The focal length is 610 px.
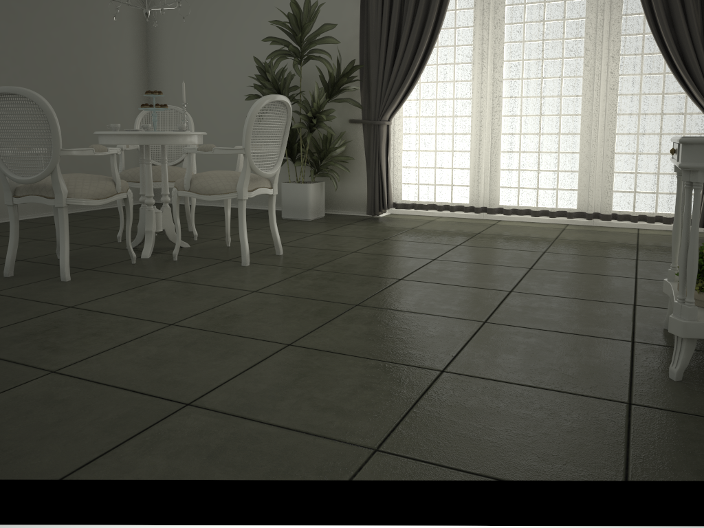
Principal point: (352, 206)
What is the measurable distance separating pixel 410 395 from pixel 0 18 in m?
5.50

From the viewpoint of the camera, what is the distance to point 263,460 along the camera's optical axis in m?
1.51

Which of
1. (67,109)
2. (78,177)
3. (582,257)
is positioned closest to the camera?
(78,177)

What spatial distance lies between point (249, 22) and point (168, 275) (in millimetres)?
3849

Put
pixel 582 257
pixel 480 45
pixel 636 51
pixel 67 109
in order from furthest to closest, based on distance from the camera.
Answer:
pixel 67 109 → pixel 480 45 → pixel 636 51 → pixel 582 257

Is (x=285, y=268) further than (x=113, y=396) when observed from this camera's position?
Yes

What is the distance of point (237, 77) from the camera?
6680 millimetres

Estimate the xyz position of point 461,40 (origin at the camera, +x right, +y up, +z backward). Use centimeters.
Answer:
(100, 152, -555)

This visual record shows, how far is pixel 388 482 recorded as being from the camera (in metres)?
1.59

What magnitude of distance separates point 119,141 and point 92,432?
2.54 meters

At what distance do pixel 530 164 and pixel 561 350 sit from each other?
11.0 feet

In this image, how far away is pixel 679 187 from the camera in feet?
8.06

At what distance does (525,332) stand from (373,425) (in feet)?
3.43

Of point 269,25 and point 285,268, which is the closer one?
point 285,268

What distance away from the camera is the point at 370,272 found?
142 inches

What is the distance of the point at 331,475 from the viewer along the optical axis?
1446 mm

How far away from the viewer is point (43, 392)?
1.91 meters

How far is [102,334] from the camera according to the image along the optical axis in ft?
8.10

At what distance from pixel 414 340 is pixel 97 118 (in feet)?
17.7

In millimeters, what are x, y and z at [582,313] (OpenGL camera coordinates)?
(1052, -489, -2769)

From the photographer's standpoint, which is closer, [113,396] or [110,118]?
[113,396]

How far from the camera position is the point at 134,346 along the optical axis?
7.65 ft

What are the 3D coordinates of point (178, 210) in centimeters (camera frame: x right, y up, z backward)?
(-111, -3, -389)
